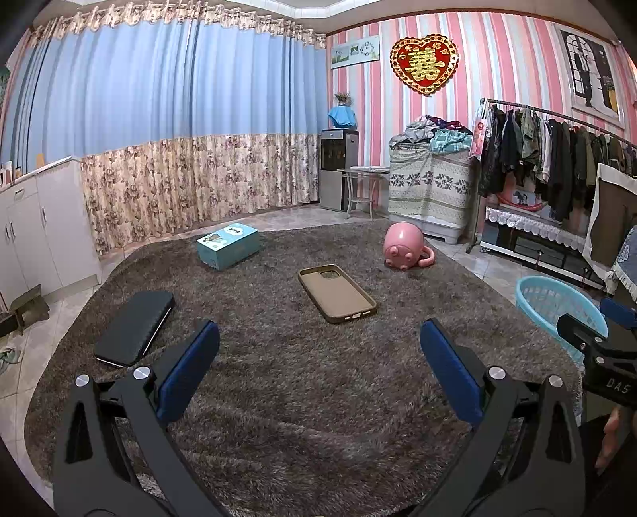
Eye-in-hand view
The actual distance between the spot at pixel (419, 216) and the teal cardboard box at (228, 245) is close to 203.0 cm.
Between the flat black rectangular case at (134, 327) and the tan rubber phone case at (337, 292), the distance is 30.3 cm.
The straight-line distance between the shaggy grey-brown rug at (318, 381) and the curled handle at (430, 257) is 32.6 cm.
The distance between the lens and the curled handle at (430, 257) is 43.7 cm.
